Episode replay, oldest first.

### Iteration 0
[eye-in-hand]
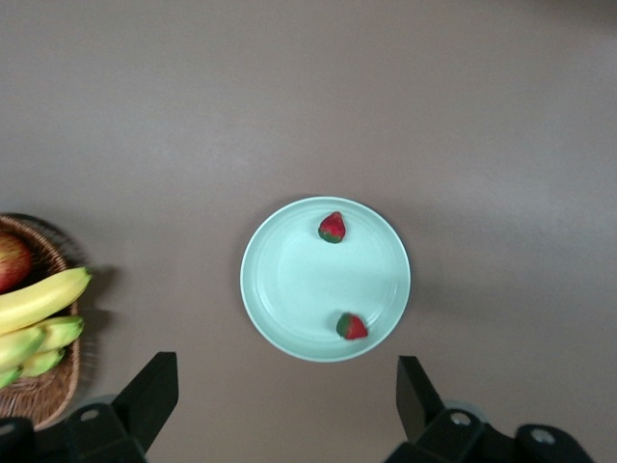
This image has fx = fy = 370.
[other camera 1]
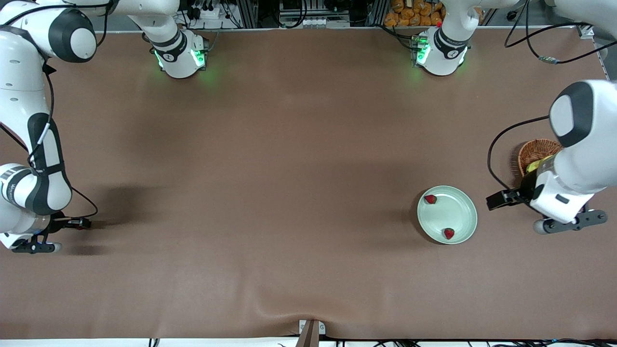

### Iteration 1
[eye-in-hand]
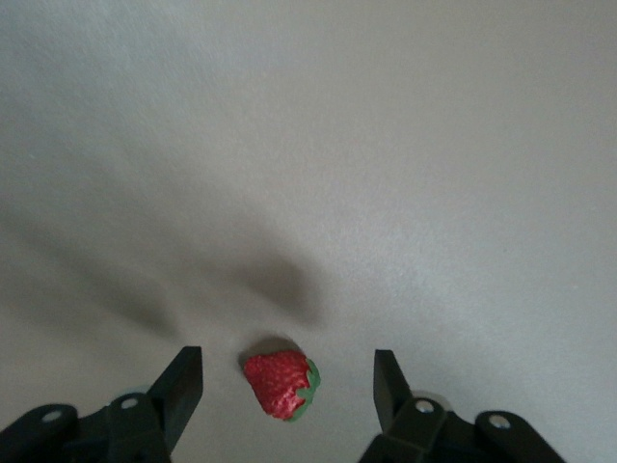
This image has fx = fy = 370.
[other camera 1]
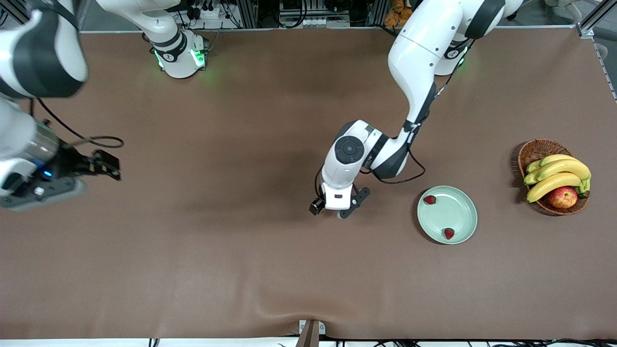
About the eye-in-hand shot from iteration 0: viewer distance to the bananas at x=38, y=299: 39.9 centimeters.
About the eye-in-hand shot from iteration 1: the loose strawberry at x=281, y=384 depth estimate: 16.9 centimeters.
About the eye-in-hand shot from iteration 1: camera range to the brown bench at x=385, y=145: 18.2 centimeters.
